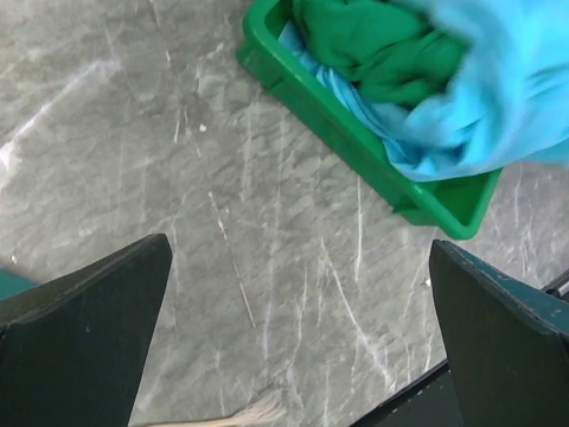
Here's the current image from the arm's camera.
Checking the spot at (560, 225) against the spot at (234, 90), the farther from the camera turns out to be the spot at (560, 225).
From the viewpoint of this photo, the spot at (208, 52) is 34.2 cm away.
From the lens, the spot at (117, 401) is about 11.8 cm away.
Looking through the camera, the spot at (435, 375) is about 42.0 cm away.
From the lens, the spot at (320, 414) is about 36.1 cm away.
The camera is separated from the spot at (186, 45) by 33.5 cm.
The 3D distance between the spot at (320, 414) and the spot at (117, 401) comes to 27.5 cm.
